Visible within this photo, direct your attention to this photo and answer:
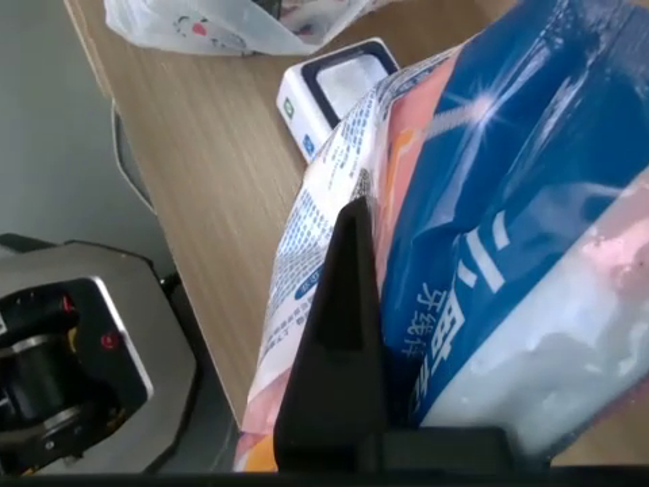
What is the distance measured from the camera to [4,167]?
1076 mm

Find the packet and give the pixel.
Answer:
(561, 230)

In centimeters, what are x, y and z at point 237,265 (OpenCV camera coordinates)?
(-7.9, 2.0, 40.6)

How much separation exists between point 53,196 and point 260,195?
868 millimetres

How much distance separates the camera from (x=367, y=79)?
1.407ft

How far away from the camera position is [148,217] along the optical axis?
1106 mm

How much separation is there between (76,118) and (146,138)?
0.896 metres

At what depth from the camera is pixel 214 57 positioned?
47.8 cm

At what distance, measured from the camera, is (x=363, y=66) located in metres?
0.434

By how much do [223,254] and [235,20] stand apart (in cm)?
22.5

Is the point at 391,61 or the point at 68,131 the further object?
the point at 68,131

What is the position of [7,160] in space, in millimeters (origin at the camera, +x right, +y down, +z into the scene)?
(-757, -200, 1084)

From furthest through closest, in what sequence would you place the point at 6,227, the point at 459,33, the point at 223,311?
the point at 6,227, the point at 459,33, the point at 223,311

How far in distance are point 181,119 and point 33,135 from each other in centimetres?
89.9

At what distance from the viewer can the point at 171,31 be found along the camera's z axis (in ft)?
1.462

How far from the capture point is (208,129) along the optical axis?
44.6 centimetres

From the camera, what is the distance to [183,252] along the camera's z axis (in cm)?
39.9
